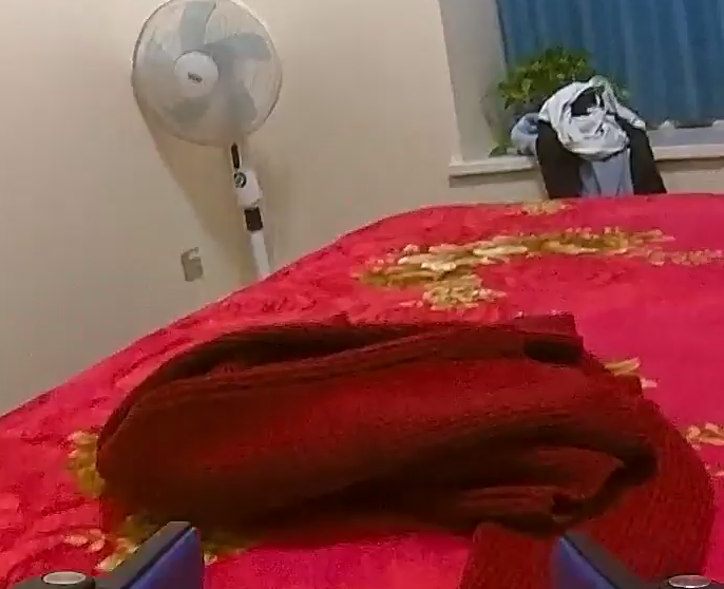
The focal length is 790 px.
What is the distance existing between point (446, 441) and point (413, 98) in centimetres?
189.0

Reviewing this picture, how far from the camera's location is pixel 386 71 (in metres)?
2.238

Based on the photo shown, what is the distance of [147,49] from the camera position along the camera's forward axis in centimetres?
210.2

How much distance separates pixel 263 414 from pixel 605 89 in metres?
1.891

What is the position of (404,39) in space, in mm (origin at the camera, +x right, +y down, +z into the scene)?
(120, -735, 2196)

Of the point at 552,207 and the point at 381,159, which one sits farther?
the point at 381,159

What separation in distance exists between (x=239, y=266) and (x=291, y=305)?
1406 millimetres

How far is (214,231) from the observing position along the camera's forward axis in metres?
2.423

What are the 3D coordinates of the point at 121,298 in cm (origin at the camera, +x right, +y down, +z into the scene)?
(-66.0, 0.4, 211.1)

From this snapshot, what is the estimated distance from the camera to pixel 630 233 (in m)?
1.244

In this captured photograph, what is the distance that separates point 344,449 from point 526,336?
189 mm

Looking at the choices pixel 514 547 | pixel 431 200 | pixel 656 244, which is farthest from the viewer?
pixel 431 200

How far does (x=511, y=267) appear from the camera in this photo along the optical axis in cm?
114.2

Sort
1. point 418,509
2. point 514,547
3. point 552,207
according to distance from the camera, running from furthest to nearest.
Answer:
point 552,207
point 418,509
point 514,547

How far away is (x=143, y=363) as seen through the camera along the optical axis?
0.943 meters

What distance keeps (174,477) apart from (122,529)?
7.2 centimetres

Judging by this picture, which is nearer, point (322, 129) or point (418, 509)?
point (418, 509)

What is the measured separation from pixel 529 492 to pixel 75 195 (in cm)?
178.9

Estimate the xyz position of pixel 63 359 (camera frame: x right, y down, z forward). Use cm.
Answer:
(-76.1, 15.7, 191.7)

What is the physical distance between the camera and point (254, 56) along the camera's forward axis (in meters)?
2.075

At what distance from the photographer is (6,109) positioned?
1.759 metres

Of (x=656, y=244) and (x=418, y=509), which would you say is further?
(x=656, y=244)

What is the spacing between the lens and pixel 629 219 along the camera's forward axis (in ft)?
4.488
